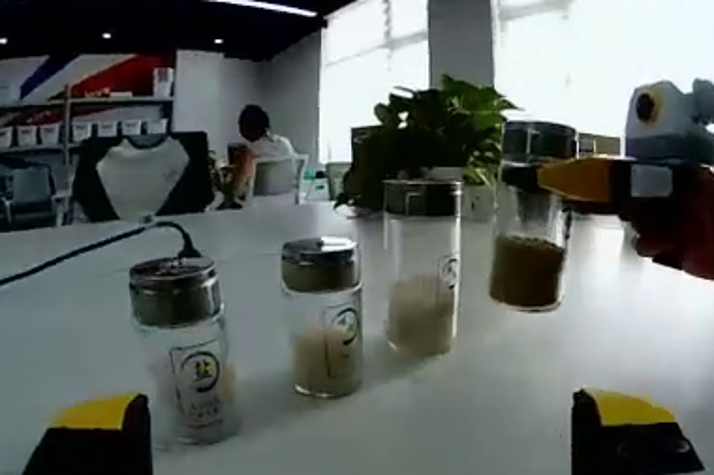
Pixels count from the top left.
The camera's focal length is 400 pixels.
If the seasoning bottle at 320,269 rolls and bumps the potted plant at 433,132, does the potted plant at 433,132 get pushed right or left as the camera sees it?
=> right
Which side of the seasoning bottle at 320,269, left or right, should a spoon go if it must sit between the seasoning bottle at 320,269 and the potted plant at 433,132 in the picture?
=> right
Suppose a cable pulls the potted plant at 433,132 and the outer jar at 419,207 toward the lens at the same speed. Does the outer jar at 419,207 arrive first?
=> yes
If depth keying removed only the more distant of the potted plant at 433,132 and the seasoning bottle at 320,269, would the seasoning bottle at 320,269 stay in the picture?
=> yes
